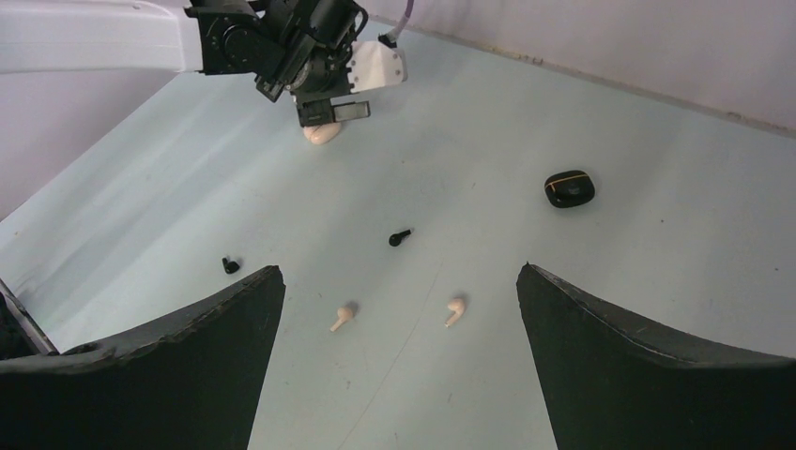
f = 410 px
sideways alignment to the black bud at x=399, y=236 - left by 0.1 inches
